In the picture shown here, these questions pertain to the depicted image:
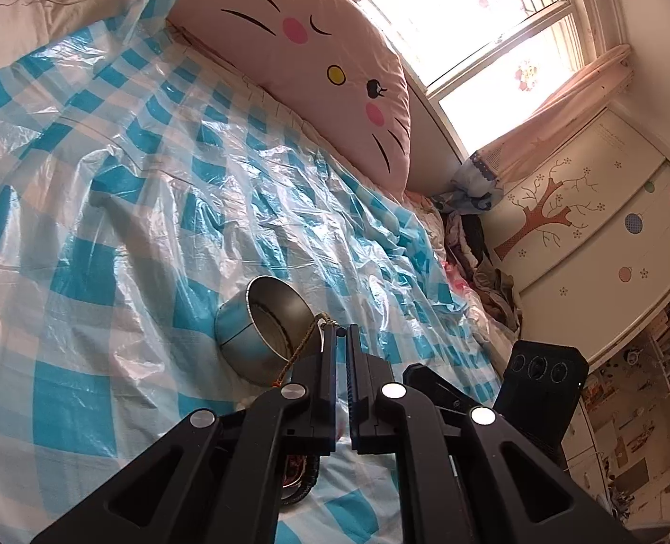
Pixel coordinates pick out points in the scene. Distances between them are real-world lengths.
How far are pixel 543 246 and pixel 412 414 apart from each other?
183.8 centimetres

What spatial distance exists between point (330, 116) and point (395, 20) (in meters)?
0.78

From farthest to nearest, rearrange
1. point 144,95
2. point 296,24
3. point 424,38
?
point 424,38
point 296,24
point 144,95

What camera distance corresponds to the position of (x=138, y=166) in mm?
255

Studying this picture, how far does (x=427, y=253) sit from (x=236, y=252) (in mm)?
637

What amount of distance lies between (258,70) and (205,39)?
0.19 metres

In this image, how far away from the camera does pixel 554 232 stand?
4.555 ft

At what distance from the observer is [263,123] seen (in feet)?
2.13

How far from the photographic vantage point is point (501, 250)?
1.61 m

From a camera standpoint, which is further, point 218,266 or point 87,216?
point 218,266

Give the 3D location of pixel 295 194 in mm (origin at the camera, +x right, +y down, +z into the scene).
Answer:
(-78, -151, 554)

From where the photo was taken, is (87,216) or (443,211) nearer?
(87,216)

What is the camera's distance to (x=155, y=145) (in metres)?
0.30

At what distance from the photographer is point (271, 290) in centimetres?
29.8

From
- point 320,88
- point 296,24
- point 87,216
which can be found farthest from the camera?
point 320,88

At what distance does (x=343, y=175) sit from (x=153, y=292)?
70.8cm

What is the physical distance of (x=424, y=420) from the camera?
2.66 inches

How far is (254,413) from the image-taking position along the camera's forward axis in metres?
0.07

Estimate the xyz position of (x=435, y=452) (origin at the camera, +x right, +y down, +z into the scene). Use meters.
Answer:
(0.023, 0.042, 0.056)

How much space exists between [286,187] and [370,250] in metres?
0.26

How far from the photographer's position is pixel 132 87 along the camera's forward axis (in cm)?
30.0

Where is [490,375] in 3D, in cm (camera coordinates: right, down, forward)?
(51.0, 34.6, 82.0)

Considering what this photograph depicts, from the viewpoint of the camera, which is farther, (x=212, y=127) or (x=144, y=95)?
(x=212, y=127)
